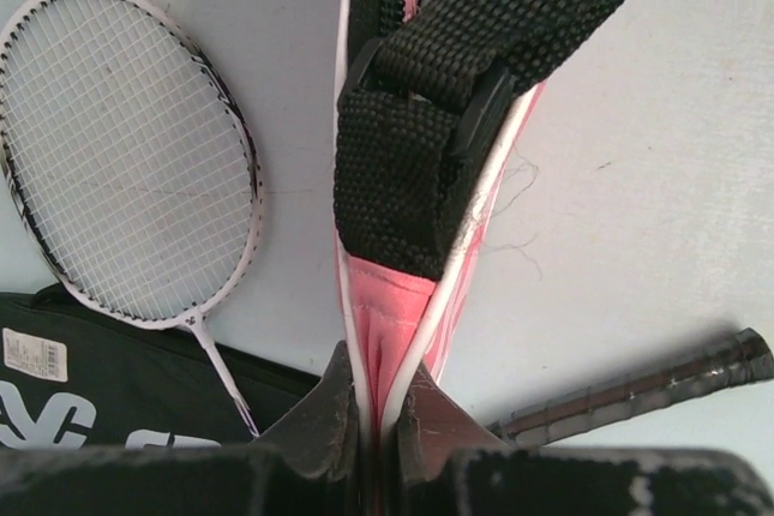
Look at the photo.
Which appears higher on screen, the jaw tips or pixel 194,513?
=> The jaw tips are higher in the picture.
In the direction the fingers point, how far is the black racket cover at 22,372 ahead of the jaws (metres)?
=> Roughly 0.139 metres.
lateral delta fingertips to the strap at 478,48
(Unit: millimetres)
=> Should be 15 millimetres to the right.
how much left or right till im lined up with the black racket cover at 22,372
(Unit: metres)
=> I'd say 0.304 metres to the left.
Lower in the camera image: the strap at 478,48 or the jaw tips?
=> The jaw tips are lower in the camera image.
